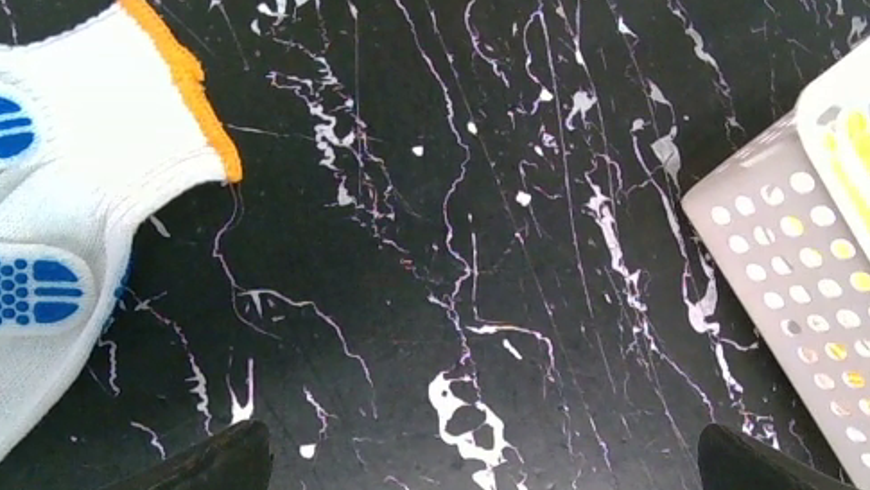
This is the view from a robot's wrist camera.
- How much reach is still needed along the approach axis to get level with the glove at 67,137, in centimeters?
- about 11.8 cm
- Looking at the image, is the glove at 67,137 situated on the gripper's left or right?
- left
